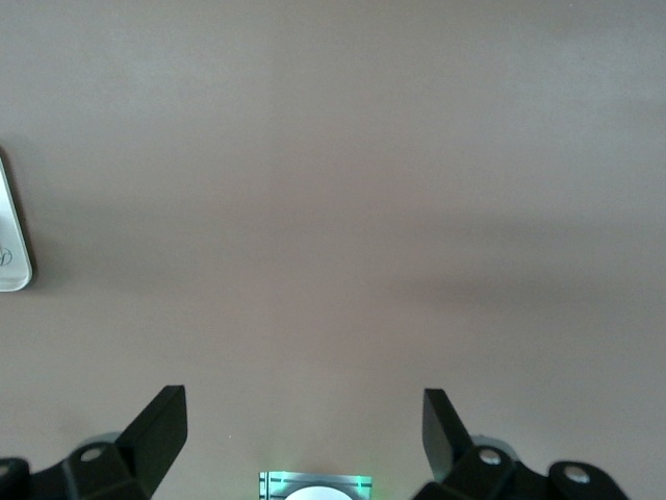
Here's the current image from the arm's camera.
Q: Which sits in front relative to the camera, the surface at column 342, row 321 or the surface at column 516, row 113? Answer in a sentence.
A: The surface at column 516, row 113 is nearer.
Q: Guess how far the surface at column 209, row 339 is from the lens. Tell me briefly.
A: Maybe 0.617 m.
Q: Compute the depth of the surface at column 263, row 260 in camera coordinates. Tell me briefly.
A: 0.578 m, roughly.
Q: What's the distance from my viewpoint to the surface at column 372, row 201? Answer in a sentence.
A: I'd estimate 0.550 m.
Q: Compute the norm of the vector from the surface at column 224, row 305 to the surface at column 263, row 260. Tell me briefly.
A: About 0.095 m, straight-line.
